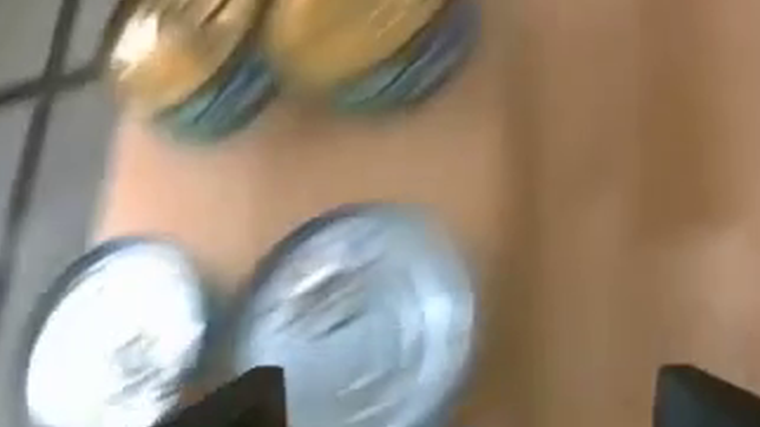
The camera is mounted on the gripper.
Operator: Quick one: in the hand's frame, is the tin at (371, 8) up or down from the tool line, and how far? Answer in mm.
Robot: Go 50 mm up.
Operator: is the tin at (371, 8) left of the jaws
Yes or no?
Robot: yes
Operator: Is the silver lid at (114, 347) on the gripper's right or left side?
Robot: Should be left.
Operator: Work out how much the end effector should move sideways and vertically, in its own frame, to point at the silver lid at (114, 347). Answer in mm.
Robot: Move 117 mm left and 64 mm down.
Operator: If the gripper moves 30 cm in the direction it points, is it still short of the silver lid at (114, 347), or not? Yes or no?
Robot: no
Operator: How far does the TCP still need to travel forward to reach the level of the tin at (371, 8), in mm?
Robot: 202 mm.
